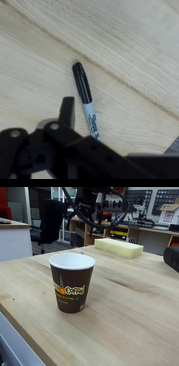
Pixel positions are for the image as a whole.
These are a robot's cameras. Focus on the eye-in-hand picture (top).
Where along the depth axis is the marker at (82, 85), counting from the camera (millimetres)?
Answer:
257 mm
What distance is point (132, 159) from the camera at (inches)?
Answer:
3.8 in
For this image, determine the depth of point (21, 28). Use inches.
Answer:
9.2 in
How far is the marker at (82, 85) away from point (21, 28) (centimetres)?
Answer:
9.0 cm
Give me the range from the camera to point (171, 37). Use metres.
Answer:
0.263 m
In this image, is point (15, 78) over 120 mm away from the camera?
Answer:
yes
